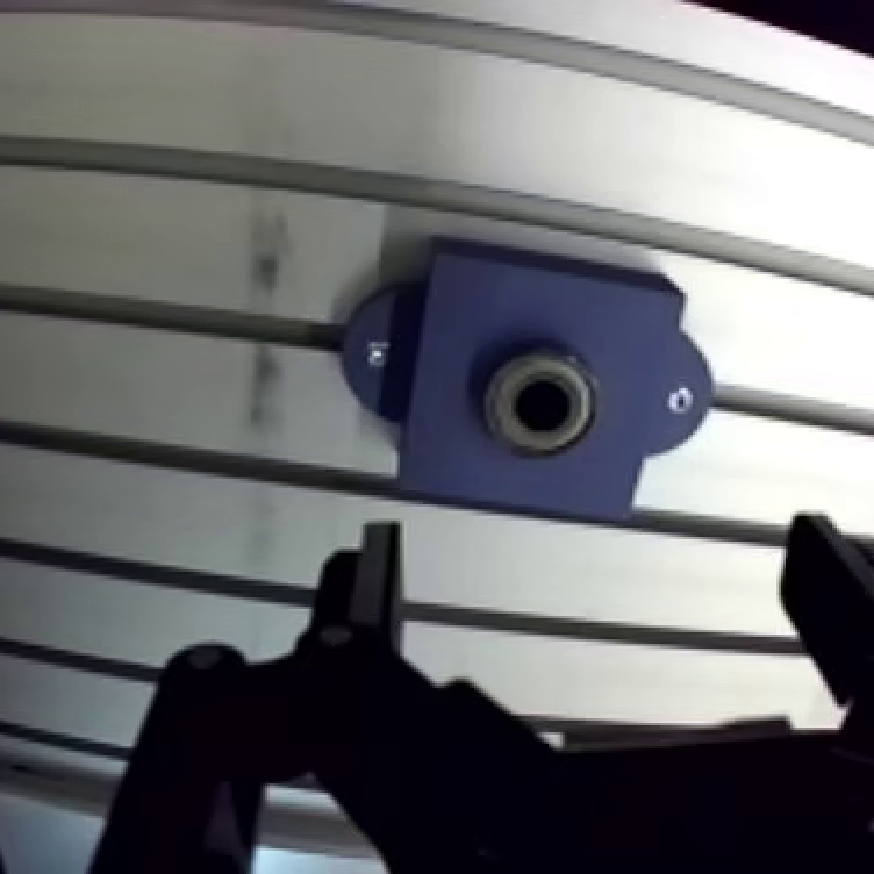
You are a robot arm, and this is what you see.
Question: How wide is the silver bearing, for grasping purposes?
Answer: around 3.2 cm

